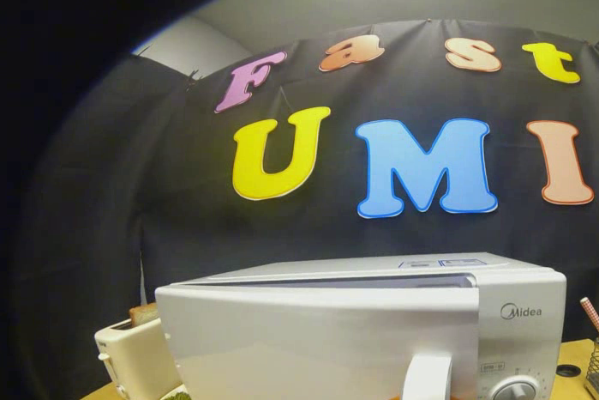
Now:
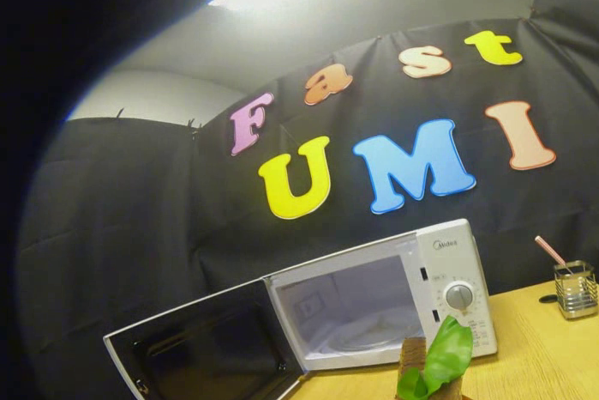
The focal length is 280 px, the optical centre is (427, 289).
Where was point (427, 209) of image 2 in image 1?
[428, 224]
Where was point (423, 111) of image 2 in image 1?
[456, 106]
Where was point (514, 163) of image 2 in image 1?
[546, 193]
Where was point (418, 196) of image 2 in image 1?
[422, 206]
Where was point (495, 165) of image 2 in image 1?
[524, 189]
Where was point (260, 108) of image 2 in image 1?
[267, 66]
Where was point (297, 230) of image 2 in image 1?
[253, 214]
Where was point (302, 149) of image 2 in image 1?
[293, 117]
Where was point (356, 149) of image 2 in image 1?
[360, 131]
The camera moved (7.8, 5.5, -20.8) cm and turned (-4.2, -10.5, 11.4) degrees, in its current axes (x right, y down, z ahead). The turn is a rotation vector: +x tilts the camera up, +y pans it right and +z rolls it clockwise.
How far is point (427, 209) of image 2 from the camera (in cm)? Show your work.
In image 1: (428, 224)
Lens distortion: too large to triangulate
Depth ≈ 81.8 cm
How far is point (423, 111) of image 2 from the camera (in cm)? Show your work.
In image 1: (456, 106)
Lens distortion: too large to triangulate
Depth ≈ 73.6 cm
